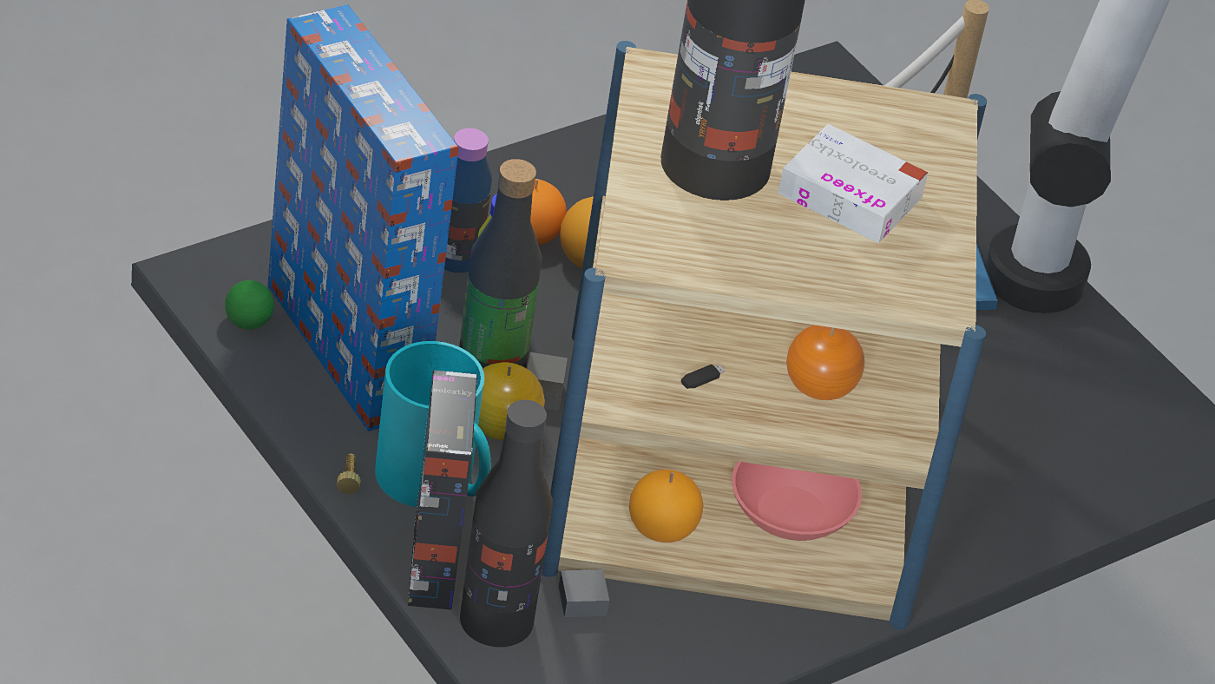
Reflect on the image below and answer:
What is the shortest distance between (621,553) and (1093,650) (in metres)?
1.05

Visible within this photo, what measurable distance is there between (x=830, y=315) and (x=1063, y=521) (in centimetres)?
43.1

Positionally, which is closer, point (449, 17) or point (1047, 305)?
point (1047, 305)

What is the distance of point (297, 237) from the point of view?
2.89 metres

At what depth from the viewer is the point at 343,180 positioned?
108.82 inches

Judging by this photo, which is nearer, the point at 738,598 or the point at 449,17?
the point at 738,598

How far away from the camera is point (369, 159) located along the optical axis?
2705 millimetres

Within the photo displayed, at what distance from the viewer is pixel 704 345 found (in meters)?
2.74

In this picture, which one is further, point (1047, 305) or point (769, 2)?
point (1047, 305)

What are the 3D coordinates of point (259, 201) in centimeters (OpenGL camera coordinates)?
(-41.7, 16.8, -404.8)

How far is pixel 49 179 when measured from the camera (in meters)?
4.03

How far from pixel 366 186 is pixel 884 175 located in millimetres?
421

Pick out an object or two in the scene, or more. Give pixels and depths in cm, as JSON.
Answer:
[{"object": "block", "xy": [583, 593], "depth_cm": 272.6}, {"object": "bottle", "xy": [468, 198], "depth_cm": 296.5}]

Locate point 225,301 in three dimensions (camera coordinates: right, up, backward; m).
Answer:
(-0.331, 0.035, -2.921)

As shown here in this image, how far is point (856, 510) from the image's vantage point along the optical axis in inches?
109.87

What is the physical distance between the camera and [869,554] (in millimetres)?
2801

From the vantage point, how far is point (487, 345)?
2867 millimetres

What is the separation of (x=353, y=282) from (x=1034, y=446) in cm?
61.9
